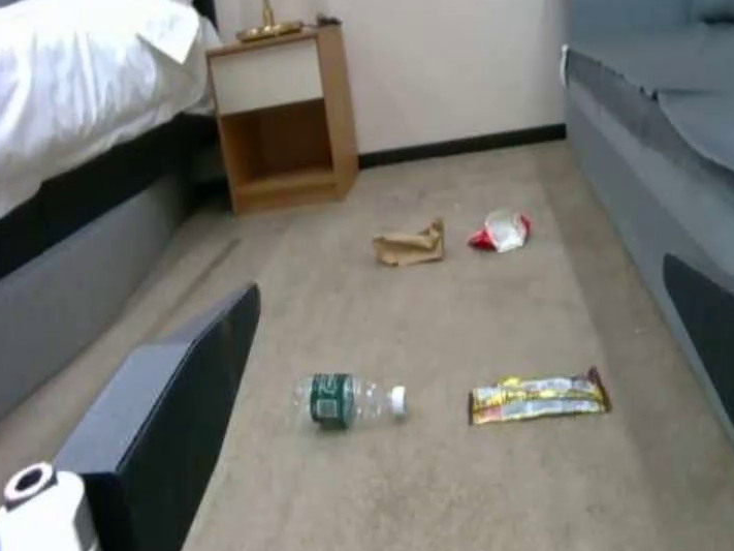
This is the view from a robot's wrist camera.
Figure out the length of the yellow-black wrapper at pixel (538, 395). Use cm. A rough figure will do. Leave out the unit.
21
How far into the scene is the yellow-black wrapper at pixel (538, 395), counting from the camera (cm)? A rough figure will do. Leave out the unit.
78
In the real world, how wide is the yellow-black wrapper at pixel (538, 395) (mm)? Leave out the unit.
57
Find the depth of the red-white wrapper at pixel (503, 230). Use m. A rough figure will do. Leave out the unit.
1.26
